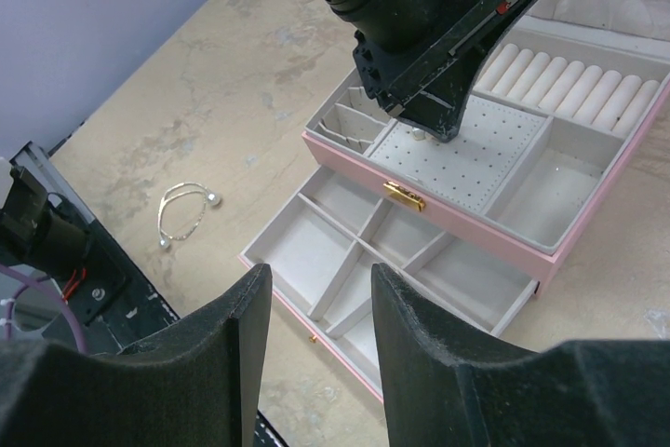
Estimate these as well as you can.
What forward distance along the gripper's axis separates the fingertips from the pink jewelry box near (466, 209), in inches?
4.1in

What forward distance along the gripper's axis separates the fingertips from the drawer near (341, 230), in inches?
5.9in

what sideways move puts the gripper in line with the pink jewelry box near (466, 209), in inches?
right: 3.9in

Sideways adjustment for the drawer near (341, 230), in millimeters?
right: 16mm

